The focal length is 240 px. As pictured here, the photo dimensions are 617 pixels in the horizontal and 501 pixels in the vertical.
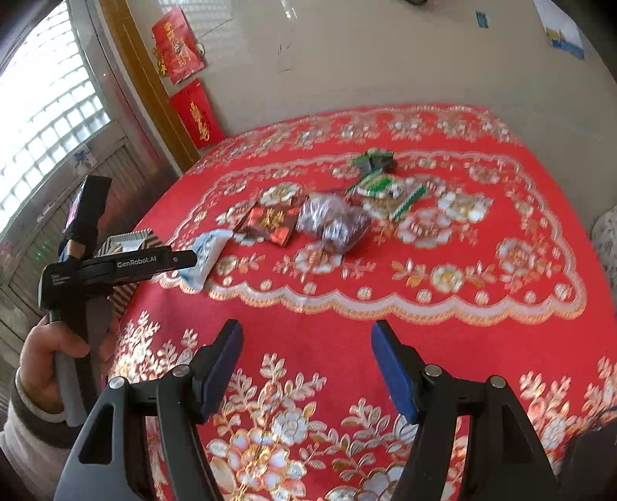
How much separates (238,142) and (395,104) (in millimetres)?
453

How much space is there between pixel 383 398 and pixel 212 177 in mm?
516

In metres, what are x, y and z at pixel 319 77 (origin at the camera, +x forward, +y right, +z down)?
(0.524, 0.030, -0.471)

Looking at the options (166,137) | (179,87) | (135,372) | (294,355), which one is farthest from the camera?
(166,137)

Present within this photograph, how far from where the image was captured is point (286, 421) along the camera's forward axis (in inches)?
5.48

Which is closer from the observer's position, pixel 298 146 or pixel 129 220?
pixel 298 146

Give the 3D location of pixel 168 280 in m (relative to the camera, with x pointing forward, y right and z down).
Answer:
(0.287, -0.192, 0.040)

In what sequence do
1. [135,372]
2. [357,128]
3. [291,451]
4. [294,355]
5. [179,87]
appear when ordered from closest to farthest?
1. [291,451]
2. [294,355]
3. [135,372]
4. [357,128]
5. [179,87]

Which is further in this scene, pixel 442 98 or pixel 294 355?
pixel 442 98

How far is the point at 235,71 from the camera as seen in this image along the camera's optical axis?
55.0cm

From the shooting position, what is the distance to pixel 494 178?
9.39 inches

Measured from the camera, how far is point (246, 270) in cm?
25.6

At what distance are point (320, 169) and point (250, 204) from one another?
12.1cm

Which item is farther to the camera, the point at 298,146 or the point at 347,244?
the point at 298,146

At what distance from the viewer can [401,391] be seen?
0.225ft

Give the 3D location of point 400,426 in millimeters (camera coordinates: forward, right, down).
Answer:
(116, 61, 114)

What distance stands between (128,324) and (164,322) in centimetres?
8.5

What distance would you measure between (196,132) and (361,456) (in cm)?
97.1

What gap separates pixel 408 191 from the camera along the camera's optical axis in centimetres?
24.0

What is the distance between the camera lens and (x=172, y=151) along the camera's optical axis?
72.9 cm

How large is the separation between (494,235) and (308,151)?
13.70 inches

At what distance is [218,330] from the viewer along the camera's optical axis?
0.693 feet

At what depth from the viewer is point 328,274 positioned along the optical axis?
0.722 feet
